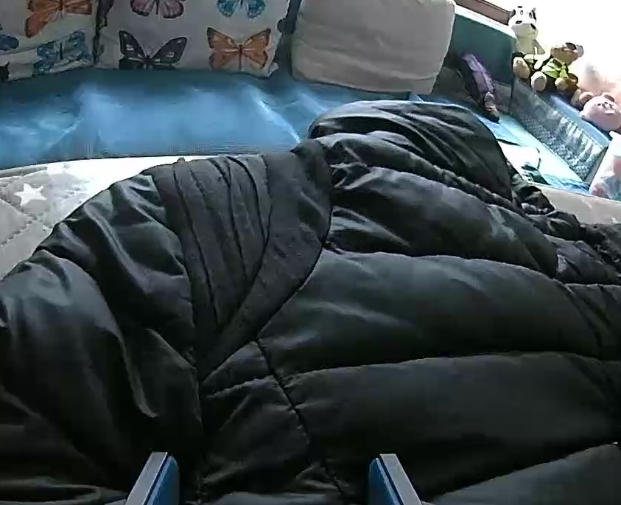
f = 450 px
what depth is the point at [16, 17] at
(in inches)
39.6 inches

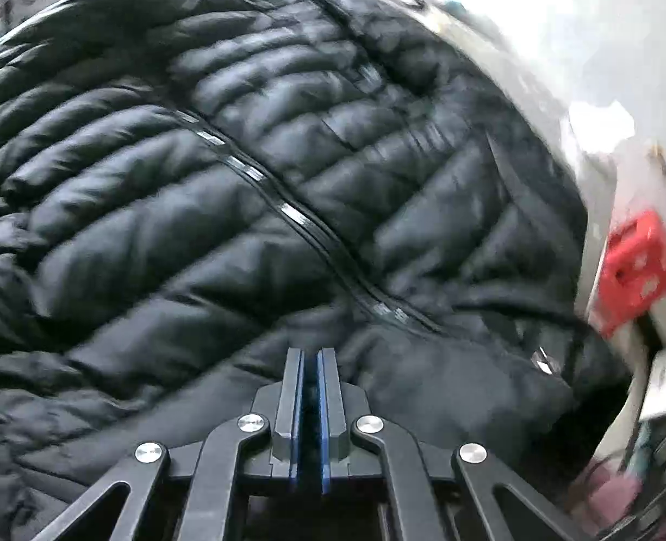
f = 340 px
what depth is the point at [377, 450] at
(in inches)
2.7 inches

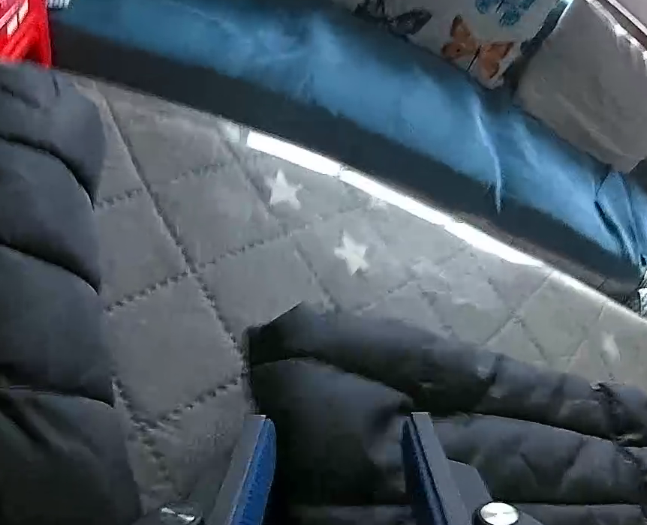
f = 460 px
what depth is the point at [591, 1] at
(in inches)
40.1 inches

